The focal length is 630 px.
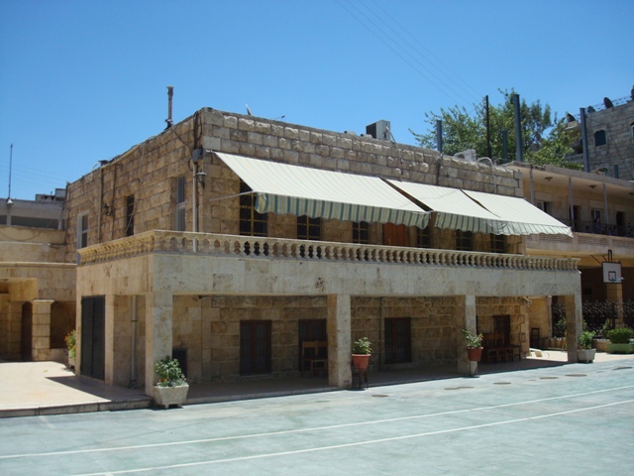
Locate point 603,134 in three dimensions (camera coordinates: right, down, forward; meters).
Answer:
(23.38, -8.44, 51.59)

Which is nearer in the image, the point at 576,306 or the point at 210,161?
the point at 210,161

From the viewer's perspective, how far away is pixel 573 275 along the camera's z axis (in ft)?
79.7

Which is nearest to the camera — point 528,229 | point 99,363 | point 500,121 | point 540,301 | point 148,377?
point 148,377

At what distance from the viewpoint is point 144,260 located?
47.7 feet

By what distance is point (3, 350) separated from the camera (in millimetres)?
25266

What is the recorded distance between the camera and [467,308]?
2042 centimetres

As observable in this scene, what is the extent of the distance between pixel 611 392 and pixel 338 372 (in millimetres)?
6904

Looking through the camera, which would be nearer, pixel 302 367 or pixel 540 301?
pixel 302 367

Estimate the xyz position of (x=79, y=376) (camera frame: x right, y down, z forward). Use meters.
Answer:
(-6.91, 4.03, 18.44)

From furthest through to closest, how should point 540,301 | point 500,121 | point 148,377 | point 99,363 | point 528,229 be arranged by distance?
point 500,121, point 540,301, point 528,229, point 99,363, point 148,377

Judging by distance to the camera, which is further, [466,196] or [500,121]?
[500,121]

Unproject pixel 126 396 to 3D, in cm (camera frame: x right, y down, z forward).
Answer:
(-433, 359, 1438)

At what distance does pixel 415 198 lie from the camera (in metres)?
20.8

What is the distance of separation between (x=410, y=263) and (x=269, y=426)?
28.9ft

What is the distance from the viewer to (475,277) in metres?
20.8

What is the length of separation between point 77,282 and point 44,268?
4.74 m

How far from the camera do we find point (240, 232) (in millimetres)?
18328

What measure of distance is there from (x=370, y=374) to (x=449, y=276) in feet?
13.4

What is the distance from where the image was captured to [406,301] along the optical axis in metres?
22.7

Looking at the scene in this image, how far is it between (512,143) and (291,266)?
1463 inches

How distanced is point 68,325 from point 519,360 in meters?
17.6

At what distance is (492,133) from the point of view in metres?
48.0
